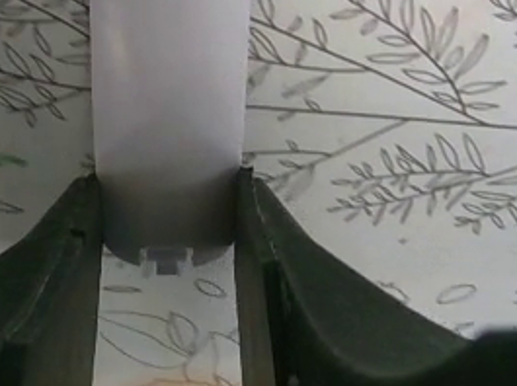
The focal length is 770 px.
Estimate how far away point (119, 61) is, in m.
0.133
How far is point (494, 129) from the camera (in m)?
0.149
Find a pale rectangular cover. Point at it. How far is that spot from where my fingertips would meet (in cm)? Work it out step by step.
Where the fingertips would meet: pixel (171, 197), depth ≈ 14.9 cm
Pale rectangular cover: pixel (168, 61), depth ≈ 13.3 cm
Forward = object depth - fingertip depth = 13.3 - 14.9 = -1.6 cm
Right of the fingertips ≈ 0.0 cm
Down from the fingertips ≈ -2.5 cm
Straight-line distance = √(forward² + right² + down²) = √((-1.6)² + 0.0² + (-2.5)²) = 3.0 cm
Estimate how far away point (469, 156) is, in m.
0.152
